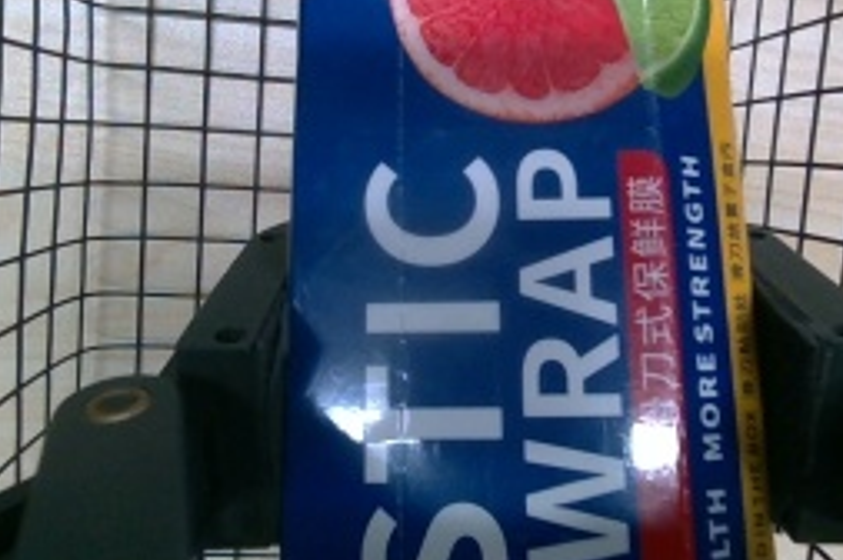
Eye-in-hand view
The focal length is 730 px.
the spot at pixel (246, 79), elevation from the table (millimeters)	0
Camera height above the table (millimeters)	177
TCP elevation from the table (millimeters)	67
